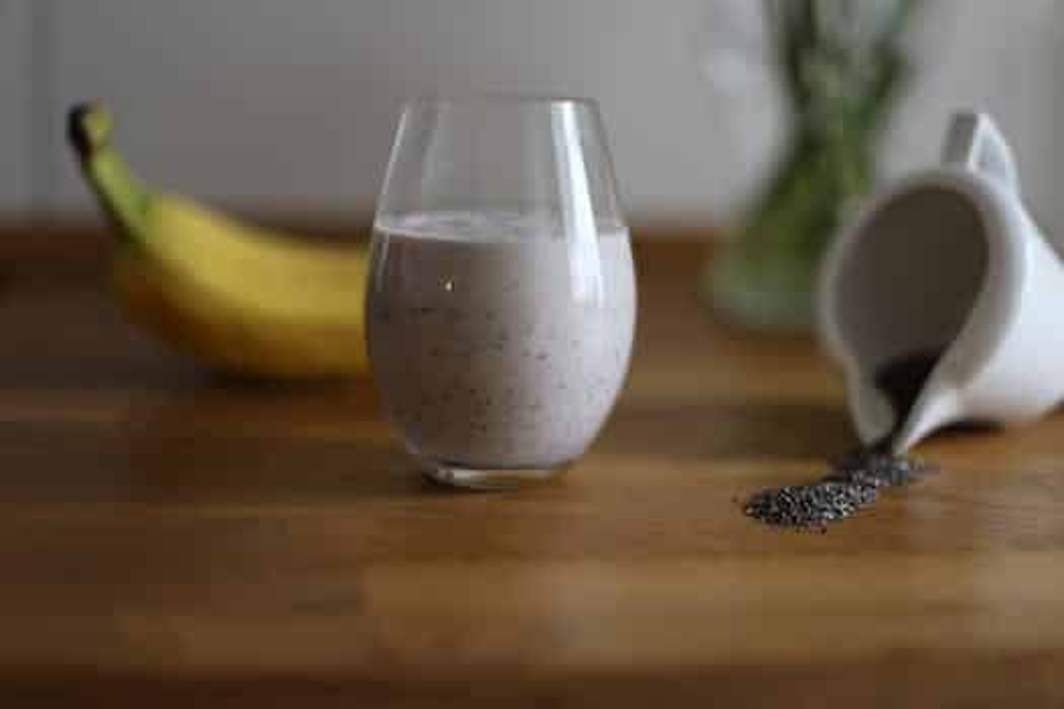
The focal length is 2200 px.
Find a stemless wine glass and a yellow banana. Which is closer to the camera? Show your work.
Stemless wine glass: pixel (501, 288), depth ≈ 64.4 cm
Yellow banana: pixel (225, 276), depth ≈ 84.2 cm
Compare the depths: 64.4 < 84.2
Closer to the camera: stemless wine glass
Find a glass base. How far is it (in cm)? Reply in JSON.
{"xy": [487, 477], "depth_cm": 67.5}
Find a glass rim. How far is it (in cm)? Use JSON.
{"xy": [499, 100], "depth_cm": 65.3}
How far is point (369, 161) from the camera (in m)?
1.07
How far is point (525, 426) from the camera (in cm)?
65.9
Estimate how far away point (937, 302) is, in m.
0.78
